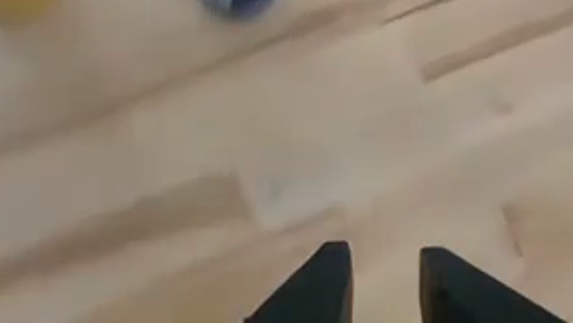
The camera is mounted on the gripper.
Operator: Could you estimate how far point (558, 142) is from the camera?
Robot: about 39.9 centimetres
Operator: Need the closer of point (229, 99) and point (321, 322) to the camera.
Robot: point (321, 322)
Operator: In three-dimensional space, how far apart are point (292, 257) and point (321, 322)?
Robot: about 29.0 centimetres
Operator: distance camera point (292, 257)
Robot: about 36.4 centimetres
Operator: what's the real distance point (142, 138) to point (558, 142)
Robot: about 25.7 centimetres
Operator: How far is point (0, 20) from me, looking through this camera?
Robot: about 35.3 centimetres
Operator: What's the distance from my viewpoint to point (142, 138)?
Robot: about 36.2 centimetres
